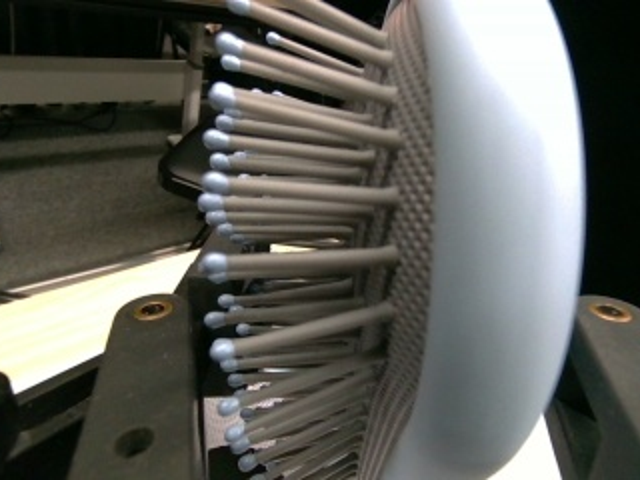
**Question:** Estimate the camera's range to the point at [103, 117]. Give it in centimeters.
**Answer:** 194.5 cm.

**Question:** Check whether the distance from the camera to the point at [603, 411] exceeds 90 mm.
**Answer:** No.

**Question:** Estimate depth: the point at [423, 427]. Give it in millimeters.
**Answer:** 63 mm.

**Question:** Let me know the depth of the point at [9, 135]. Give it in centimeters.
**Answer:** 167.1 cm.

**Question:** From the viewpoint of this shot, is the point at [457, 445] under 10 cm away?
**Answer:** Yes.

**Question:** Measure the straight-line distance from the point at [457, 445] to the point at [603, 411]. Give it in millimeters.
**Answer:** 22 mm.

